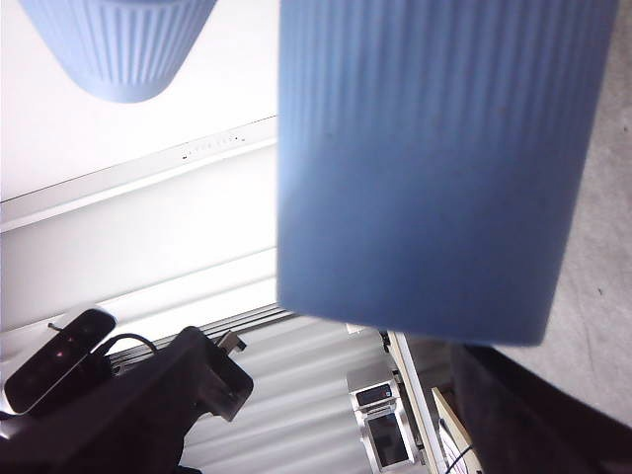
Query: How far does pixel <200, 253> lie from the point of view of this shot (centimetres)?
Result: 217.2 cm
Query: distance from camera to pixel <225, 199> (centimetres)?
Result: 213.7 cm
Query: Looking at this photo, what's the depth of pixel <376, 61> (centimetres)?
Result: 8.3 cm
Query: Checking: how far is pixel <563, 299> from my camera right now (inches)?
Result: 14.4 in
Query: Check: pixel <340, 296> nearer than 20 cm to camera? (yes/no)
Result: yes
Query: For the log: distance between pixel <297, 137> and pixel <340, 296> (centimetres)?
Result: 3.5 cm
